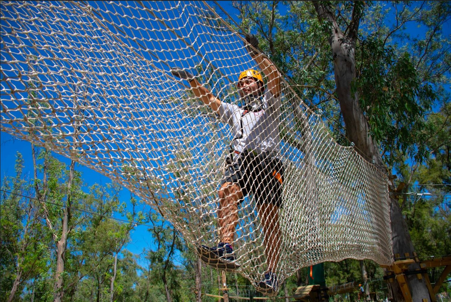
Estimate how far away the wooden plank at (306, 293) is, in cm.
419.5
